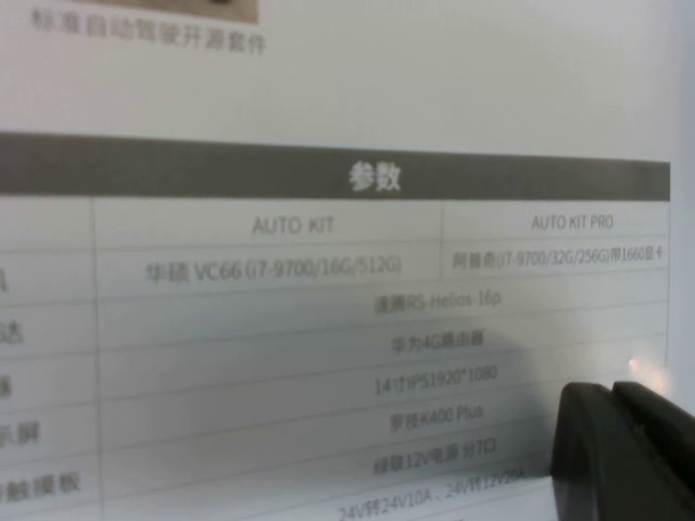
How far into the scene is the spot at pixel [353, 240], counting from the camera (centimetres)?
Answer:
~10.5 centimetres
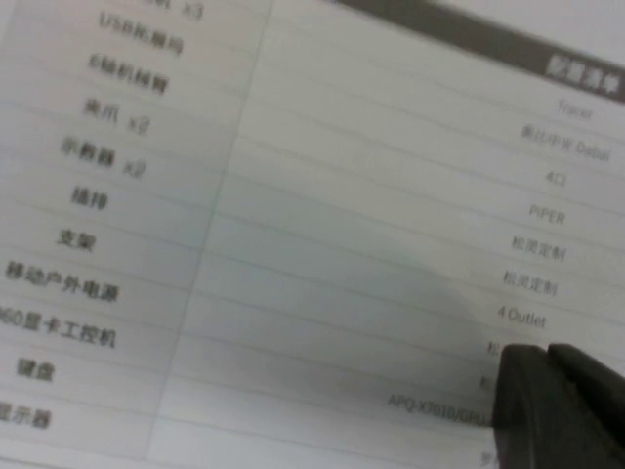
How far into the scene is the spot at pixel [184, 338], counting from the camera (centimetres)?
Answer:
~13.1 centimetres
